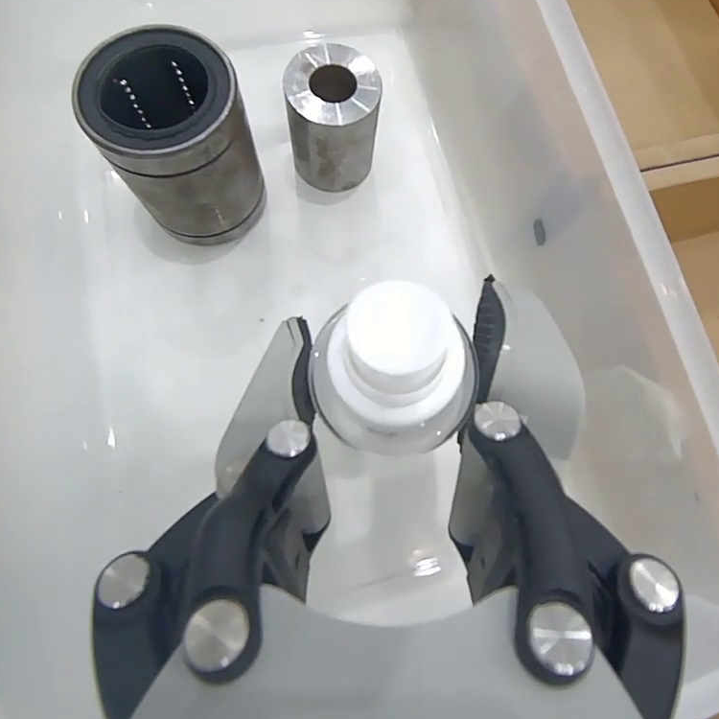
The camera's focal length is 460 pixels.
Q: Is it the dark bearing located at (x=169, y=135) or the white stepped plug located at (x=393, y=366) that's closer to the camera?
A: Checking the dark bearing located at (x=169, y=135) against the white stepped plug located at (x=393, y=366), the one with less depth is the white stepped plug.
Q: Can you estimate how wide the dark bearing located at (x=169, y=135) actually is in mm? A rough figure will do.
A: The width across the dark bearing located at (x=169, y=135) works out to 49 millimeters.
